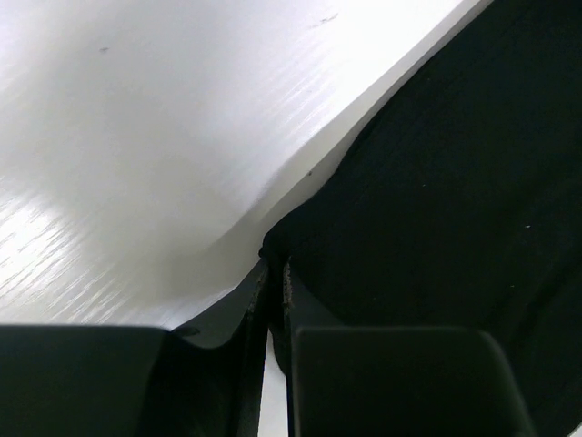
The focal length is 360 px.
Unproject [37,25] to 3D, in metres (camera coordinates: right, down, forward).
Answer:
(-0.071, -0.055, 0.099)

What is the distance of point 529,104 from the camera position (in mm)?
182

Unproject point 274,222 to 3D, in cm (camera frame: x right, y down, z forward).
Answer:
(-0.7, 0.0, 14.6)

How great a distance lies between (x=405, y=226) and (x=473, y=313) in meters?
0.079

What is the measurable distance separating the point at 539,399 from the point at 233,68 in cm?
29.6

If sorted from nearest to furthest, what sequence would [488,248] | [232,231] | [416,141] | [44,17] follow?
[44,17]
[232,231]
[416,141]
[488,248]

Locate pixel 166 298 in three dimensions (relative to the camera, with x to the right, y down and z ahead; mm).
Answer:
(-48, 29, 137)

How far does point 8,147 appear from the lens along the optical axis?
0.342ft

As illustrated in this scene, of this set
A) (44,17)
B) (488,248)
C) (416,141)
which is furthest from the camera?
(488,248)

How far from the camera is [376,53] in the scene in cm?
14.2

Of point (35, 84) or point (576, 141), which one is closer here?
point (35, 84)

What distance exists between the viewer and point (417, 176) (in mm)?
166

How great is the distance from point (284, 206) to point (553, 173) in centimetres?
16.3

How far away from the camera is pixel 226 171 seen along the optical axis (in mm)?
132

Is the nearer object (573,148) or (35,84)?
(35,84)

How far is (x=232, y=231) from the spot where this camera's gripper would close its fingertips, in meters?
0.023

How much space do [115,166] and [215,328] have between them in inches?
2.80

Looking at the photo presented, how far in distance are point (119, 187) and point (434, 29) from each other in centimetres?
14.0

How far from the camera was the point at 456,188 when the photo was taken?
17.6 centimetres

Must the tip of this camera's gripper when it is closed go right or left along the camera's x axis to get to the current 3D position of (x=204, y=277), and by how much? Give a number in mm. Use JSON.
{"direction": "left", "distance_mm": 28}

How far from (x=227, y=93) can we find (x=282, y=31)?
0.029m

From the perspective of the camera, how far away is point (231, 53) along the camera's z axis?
12.1cm

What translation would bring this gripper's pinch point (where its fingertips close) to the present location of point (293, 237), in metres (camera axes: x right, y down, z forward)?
(0.007, -0.010, 0.000)

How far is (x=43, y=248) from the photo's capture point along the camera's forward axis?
0.115 metres

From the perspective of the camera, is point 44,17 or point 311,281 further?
point 311,281

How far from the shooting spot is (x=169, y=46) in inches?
4.45

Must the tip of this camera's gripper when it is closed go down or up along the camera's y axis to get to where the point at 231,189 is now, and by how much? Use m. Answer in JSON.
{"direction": "up", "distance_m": 0.029}
